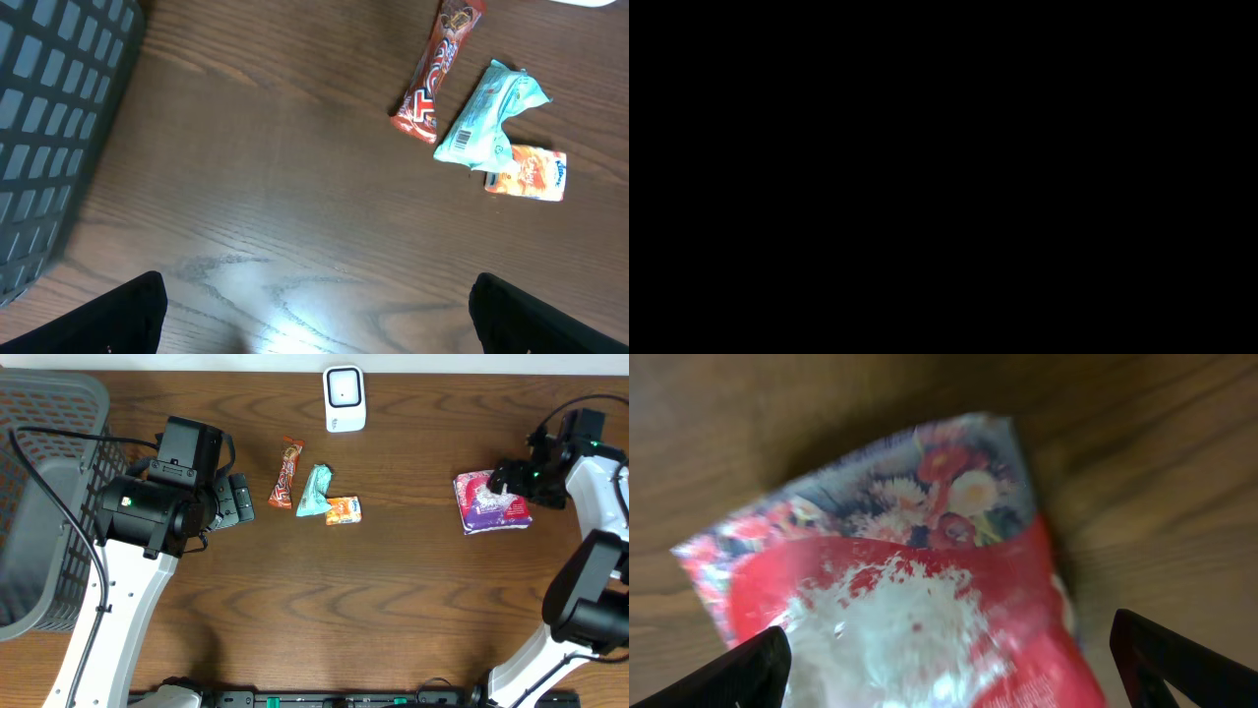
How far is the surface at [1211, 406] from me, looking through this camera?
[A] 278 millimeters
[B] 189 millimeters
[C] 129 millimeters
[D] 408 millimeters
[C] 129 millimeters
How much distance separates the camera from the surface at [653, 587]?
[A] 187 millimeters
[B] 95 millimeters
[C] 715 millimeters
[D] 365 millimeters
[A] 187 millimeters
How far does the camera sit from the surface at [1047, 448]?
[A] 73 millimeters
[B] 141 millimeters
[B] 141 millimeters
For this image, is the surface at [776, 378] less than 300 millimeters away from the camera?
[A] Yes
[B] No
[A] Yes
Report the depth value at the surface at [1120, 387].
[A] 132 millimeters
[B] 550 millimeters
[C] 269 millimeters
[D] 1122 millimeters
[A] 132 millimeters
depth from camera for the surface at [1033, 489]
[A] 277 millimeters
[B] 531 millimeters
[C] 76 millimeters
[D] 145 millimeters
[D] 145 millimeters
